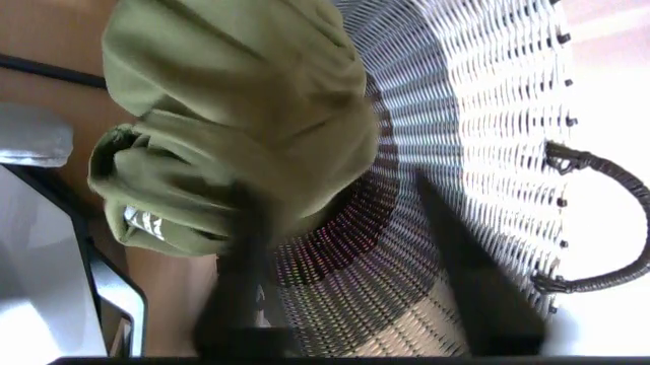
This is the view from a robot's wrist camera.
- depth difference (pixel x=469, y=117 farther than pixel x=578, y=127): 10.9 centimetres
- deeper of pixel x=332, y=233 and pixel x=453, y=115: Pixel x=332, y=233
- pixel x=46, y=293 depth from viewpoint: 36.5 centimetres
- pixel x=77, y=95 distance from lens: 52.7 centimetres
